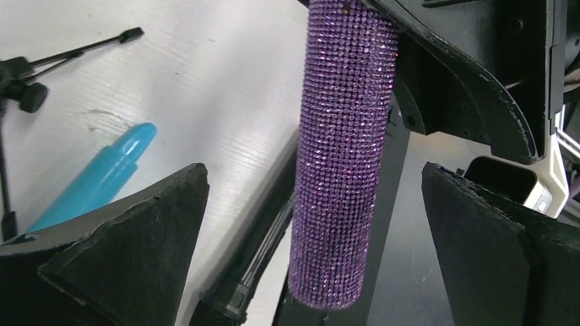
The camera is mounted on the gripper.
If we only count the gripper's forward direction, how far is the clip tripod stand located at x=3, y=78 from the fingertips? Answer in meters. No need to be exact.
About 0.09 metres.

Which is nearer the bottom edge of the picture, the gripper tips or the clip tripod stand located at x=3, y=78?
The gripper tips are closer to the bottom edge than the clip tripod stand located at x=3, y=78.

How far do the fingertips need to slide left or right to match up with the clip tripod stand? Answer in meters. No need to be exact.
For the clip tripod stand: 0.20 metres to the left.

